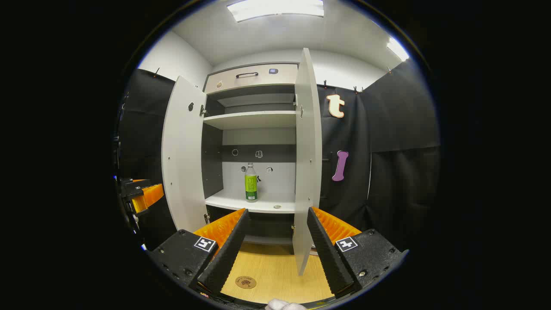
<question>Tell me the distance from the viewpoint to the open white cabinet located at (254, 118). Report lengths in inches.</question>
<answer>21.8</answer>
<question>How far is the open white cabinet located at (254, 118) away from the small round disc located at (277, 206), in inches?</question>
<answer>18.6</answer>
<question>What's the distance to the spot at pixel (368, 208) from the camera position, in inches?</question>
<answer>36.1</answer>
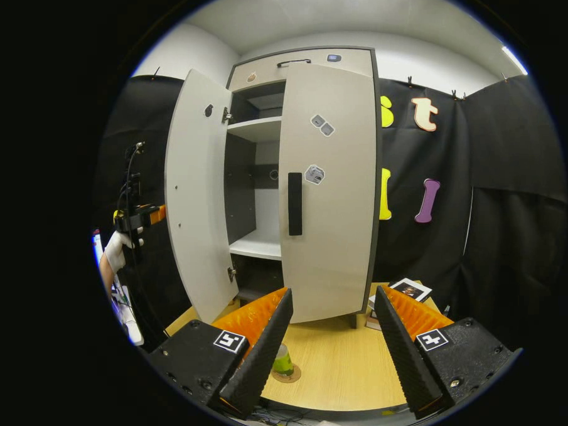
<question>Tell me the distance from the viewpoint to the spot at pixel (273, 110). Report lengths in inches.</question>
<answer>30.4</answer>
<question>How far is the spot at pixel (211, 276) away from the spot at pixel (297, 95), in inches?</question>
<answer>26.7</answer>
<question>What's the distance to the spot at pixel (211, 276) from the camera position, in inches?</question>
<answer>22.1</answer>
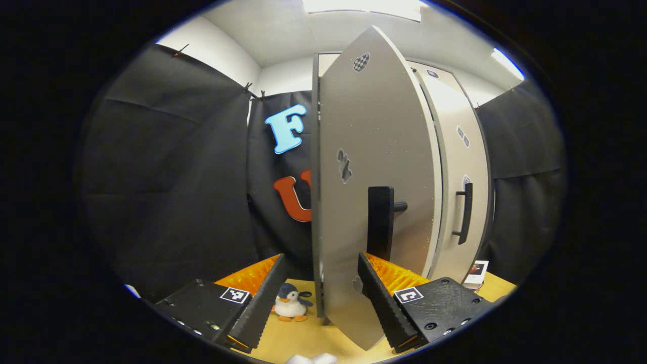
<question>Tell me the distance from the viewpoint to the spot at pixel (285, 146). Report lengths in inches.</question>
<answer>36.8</answer>
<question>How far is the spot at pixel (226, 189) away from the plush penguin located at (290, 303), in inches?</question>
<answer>26.9</answer>
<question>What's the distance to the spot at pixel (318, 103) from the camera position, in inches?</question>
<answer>13.8</answer>
